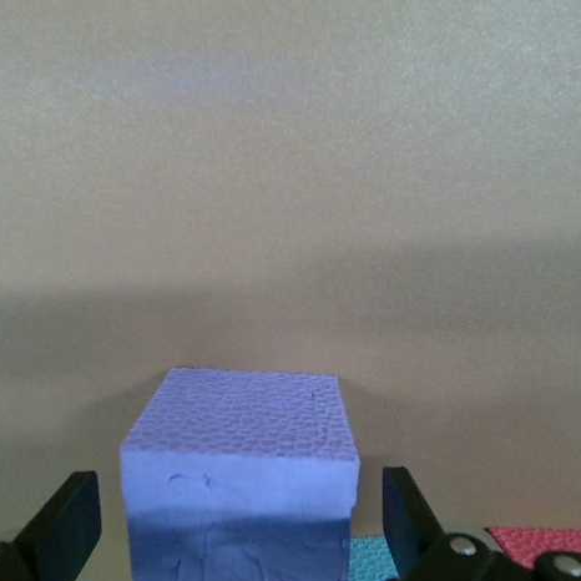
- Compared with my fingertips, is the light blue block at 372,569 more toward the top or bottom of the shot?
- bottom
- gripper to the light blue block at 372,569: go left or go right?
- right
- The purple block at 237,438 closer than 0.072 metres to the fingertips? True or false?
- true
